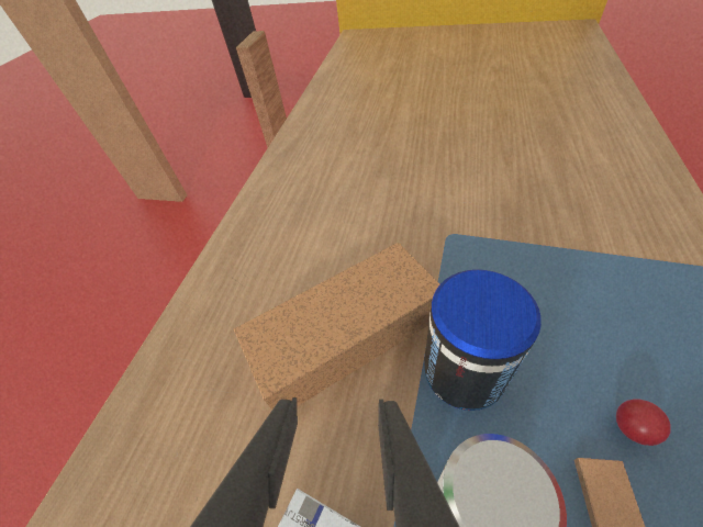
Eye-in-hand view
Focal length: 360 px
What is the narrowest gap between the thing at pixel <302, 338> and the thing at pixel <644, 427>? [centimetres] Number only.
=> 15.9
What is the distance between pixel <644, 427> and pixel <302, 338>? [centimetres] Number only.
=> 27.1
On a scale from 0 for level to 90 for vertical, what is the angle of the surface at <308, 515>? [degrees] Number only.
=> 0
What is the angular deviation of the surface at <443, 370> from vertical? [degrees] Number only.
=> 0
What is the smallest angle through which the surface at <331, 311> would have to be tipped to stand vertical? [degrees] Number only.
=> 90
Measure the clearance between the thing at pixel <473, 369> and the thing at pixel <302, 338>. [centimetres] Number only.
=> 1.9
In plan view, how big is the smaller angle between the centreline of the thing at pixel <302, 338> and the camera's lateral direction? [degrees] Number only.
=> 31
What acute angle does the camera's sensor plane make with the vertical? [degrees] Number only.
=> 49
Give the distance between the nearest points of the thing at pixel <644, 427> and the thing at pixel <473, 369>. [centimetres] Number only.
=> 8.1
